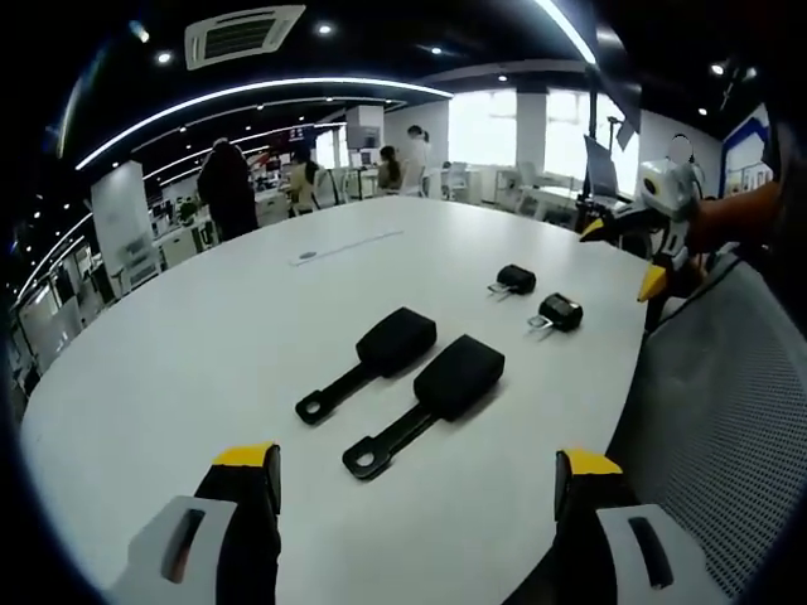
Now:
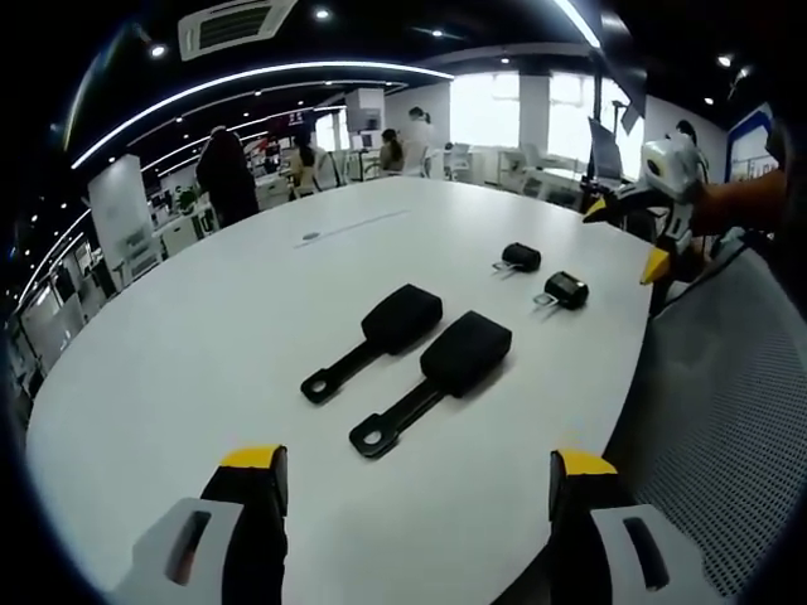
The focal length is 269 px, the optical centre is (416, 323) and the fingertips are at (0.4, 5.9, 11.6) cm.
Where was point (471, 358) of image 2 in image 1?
[464, 383]
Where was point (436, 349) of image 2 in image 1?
[430, 373]
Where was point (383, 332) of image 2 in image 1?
[378, 355]
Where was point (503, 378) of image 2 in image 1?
[496, 401]
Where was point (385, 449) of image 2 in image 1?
[377, 471]
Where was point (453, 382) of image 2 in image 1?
[445, 406]
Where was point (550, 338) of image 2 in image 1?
[543, 360]
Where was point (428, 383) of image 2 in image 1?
[420, 407]
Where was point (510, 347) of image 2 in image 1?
[502, 371]
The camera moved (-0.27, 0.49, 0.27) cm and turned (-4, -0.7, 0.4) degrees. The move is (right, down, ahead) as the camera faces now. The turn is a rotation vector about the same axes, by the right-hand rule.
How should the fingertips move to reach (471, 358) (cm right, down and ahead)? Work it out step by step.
In image 1: (464, 383)
Lens distortion: small
With the camera's turn undone = (464, 383) rotated by (4, 0.7, -0.4) degrees = (467, 363)
Parallax in y = 363 − 358 = 5 px, too small to triangulate
Estimated depth ≈ 20.8 cm
Right of the camera = (x − centre x) × depth / focal length = (471 − 416) × 20.8 / 269 = 4.3 cm
Down from the camera = (y − centre y) × depth / focal length = (358 − 323) × 20.8 / 269 = 2.7 cm
From the fingertips = (right, down, depth) − fingertips = (4.3, 2.7, 20.8) − (0.4, 5.9, 11.6) = (3.9, -3.2, 9.2) cm
Is that point where the fingertips would close? no
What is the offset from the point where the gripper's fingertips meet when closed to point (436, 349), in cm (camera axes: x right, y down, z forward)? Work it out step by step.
In image 1: (430, 373)
Lens distortion: small
With the camera's turn undone = (430, 373) rotated by (4, 0.7, -0.4) degrees = (433, 354)
Parallax in y = 354 − 349 = 5 px, too small to triangulate
Estimated depth ≈ 22.0 cm
Right of the camera = (x − centre x) × depth / focal length = (436 − 416) × 22.0 / 269 = 1.6 cm
Down from the camera = (y − centre y) × depth / focal length = (349 − 323) × 22.0 / 269 = 2.1 cm
From the fingertips = (right, down, depth) − fingertips = (1.6, 2.1, 22.0) − (0.4, 5.9, 11.6) = (1.2, -3.8, 10.4) cm
Is that point where the fingertips would close? no
